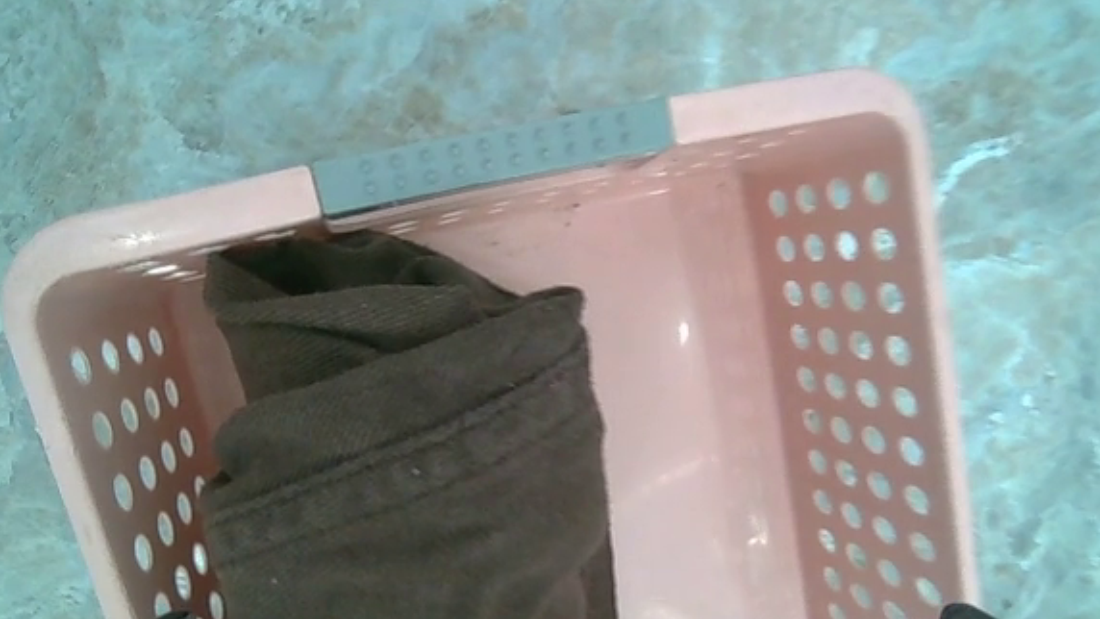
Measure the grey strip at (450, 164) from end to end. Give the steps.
Real span ≈ 7.8 cm
Edge pixels: (319, 191), (669, 121)
Span in the image = sqrt((669 - 319)^2 + (191 - 121)^2) = 357 px
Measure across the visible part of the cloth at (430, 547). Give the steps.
Real span ≈ 8.1 cm
Edge pixels: (217, 576), (608, 523)
Span in the image = sqrt((608 - 217)^2 + (576 - 523)^2) = 395 px
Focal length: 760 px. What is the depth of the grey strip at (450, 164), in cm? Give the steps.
Depth = focal length * real span / span in the image = 760 * 7.8 / 357 = 16.6 cm
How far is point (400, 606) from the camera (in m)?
0.142
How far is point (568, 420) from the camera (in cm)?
14.8
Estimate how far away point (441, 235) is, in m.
0.241
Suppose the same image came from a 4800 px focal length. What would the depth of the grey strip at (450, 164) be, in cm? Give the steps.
Depth = focal length * real span / span in the image = 4800 * 7.8 / 357 = 104.9 cm
